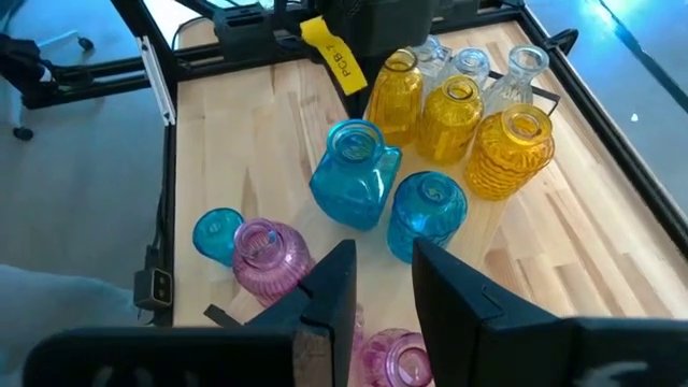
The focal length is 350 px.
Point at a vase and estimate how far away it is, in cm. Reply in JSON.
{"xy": [355, 175], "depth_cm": 28.3}
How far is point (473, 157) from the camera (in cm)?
36.5
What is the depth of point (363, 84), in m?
0.271
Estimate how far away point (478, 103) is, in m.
0.349
